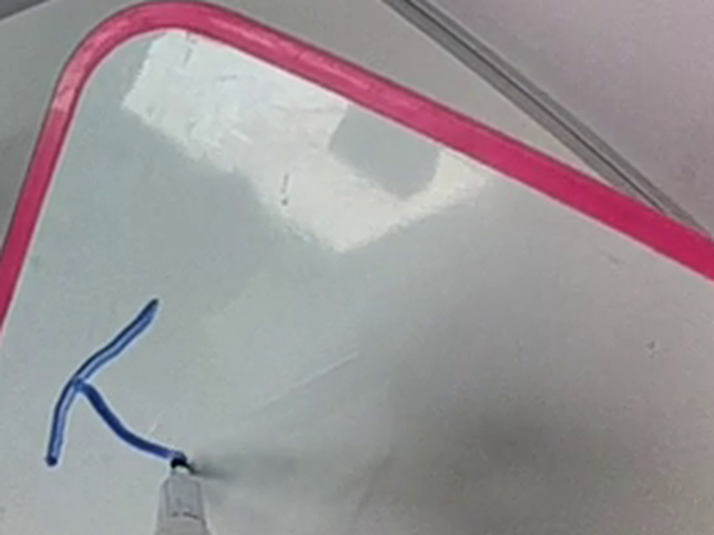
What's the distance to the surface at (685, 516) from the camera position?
roughly 153 mm
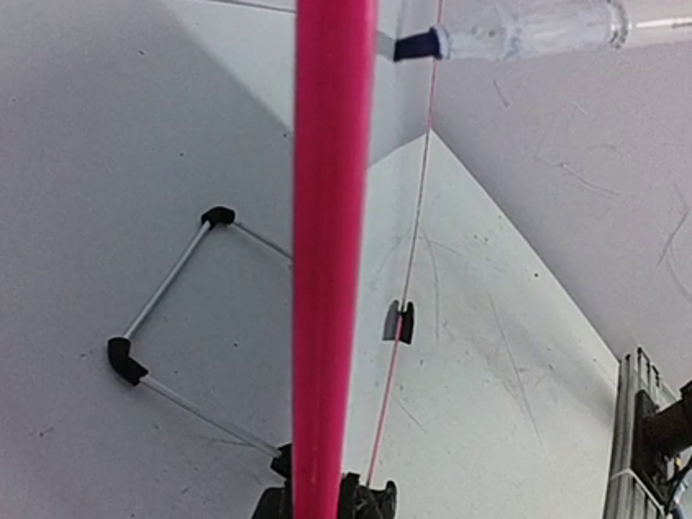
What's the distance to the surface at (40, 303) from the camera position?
roughly 248 mm
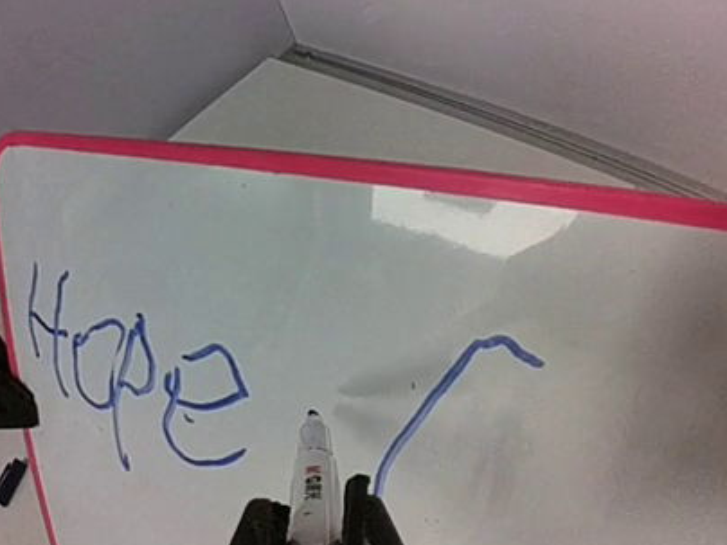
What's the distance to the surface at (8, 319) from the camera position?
roughly 259 mm
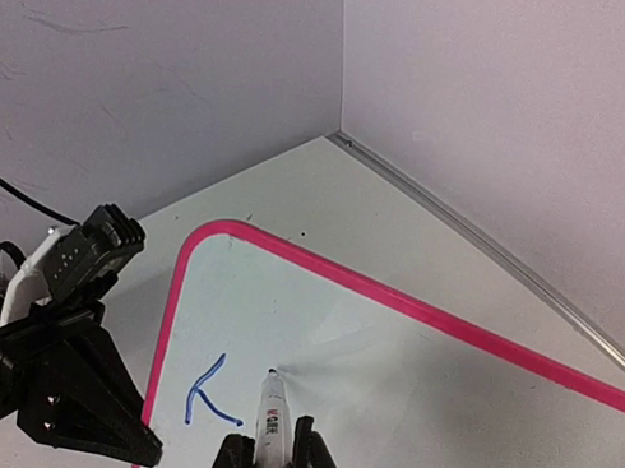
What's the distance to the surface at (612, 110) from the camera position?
roughly 350 mm
